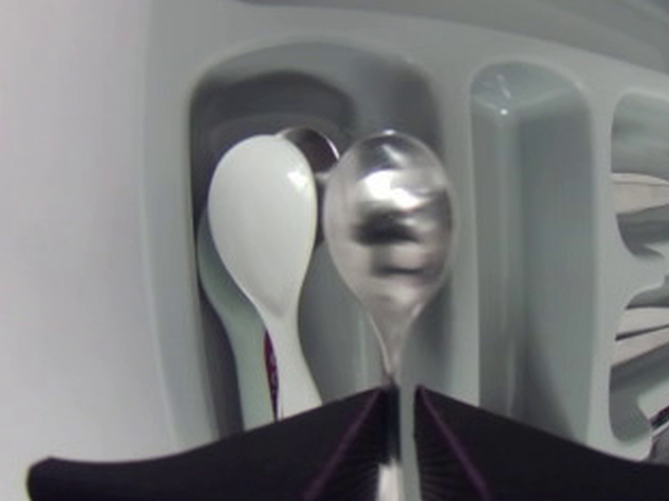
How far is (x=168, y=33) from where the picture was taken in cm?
9.4

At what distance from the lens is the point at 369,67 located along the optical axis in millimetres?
110

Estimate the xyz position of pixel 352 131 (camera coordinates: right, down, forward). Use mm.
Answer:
(4, -32, 128)

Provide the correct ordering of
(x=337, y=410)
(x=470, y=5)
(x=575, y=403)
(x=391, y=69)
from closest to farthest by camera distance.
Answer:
(x=337, y=410), (x=391, y=69), (x=575, y=403), (x=470, y=5)

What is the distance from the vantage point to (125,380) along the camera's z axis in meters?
0.13

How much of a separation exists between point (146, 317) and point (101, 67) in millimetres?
71

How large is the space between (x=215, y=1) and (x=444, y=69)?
0.06 metres

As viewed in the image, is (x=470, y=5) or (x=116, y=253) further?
(x=470, y=5)

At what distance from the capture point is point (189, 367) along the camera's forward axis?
0.329 ft

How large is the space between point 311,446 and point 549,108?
0.12 m

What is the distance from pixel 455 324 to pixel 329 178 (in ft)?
0.15

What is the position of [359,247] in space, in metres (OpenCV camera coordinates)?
(0.005, -0.001, 0.100)

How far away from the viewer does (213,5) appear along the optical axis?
96mm

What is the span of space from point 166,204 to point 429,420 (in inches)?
2.62

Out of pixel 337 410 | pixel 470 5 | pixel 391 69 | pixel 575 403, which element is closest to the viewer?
pixel 337 410

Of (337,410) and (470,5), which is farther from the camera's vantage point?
(470,5)

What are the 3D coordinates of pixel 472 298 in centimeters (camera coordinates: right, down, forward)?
(3.3, 1.2, 11.4)

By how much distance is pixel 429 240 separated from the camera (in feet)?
0.32

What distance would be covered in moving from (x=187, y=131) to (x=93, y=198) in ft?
0.14

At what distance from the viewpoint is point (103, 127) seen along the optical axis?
0.12 metres

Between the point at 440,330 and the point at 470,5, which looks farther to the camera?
the point at 470,5

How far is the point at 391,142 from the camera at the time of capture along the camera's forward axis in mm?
98

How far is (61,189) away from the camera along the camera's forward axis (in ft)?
0.39
